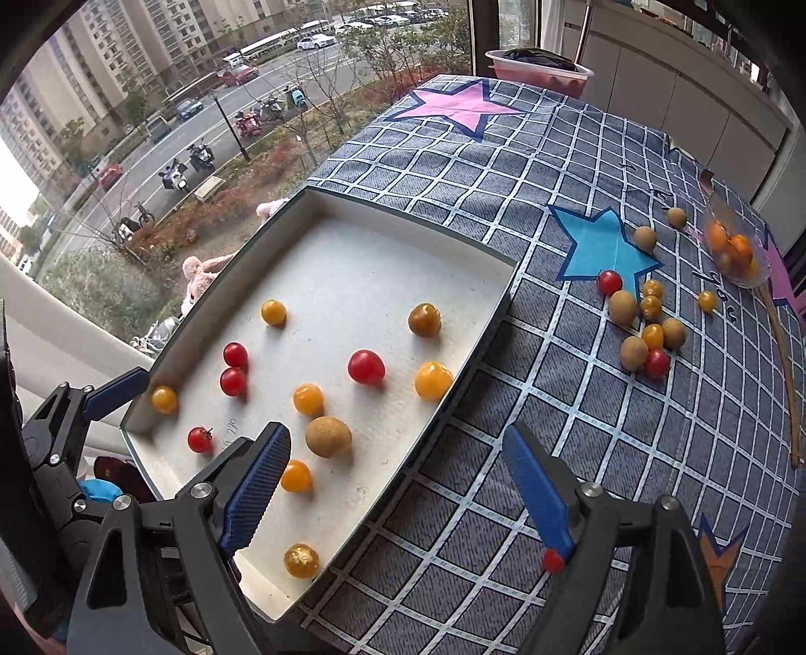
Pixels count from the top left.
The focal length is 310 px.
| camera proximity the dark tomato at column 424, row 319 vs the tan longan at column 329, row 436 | The tan longan. |
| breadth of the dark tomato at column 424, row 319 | 0.9 inches. |
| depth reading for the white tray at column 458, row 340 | 8.5 inches. |
